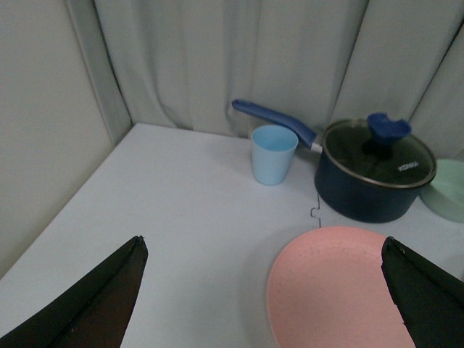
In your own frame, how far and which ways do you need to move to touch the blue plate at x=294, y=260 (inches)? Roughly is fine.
I don't see any blue plate in this image.

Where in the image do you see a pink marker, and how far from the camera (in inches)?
I can't see the pink marker here.

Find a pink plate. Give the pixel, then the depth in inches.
x=337, y=286, 15 inches

